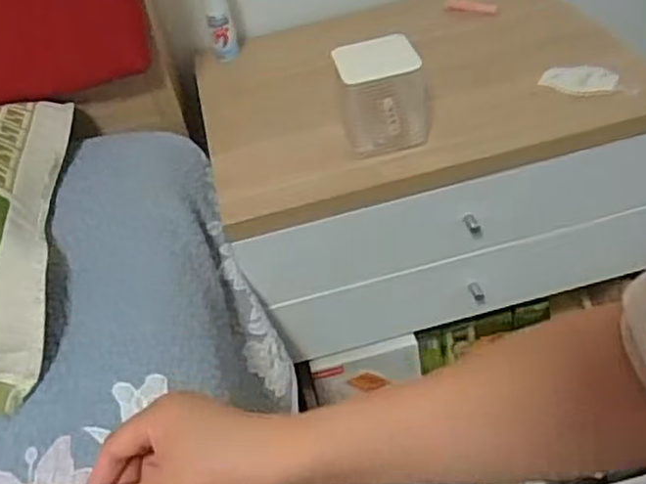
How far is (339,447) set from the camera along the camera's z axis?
1.294 feet

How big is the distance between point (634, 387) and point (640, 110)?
1.291 ft

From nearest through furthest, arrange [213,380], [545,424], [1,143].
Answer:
[545,424], [213,380], [1,143]

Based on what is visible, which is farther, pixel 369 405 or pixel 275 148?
pixel 275 148

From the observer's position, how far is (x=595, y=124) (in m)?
0.690

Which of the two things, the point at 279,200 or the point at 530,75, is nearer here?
the point at 279,200

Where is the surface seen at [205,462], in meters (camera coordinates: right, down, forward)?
(-0.068, 0.121, 0.402)

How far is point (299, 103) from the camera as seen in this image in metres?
0.813

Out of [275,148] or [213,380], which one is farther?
[275,148]

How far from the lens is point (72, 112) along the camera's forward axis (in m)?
0.767

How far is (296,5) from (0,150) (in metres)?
0.564

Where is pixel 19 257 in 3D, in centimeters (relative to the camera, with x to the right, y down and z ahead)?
(-25.1, 1.2, 55.5)

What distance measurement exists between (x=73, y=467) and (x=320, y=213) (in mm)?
326

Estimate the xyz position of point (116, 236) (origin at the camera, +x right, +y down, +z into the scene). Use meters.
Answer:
(-0.192, -0.007, 0.630)

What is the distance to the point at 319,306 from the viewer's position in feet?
2.549

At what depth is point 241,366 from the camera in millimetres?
690

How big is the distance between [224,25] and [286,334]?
1.380ft

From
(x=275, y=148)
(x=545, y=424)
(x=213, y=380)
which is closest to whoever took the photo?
(x=545, y=424)

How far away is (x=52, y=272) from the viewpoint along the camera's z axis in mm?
587

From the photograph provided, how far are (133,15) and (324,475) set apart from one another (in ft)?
2.155

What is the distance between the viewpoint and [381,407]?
397 mm

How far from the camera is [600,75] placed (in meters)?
0.721

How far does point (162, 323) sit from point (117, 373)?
2.15 inches
